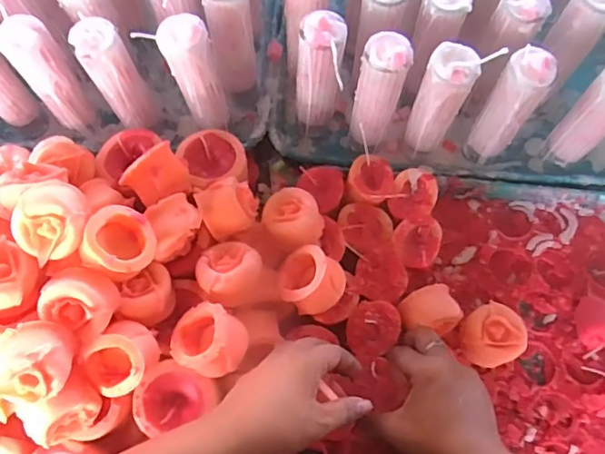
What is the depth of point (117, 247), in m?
0.42
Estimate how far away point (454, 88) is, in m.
0.49
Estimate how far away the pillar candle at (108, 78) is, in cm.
52.8
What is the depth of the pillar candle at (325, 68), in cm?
52.6
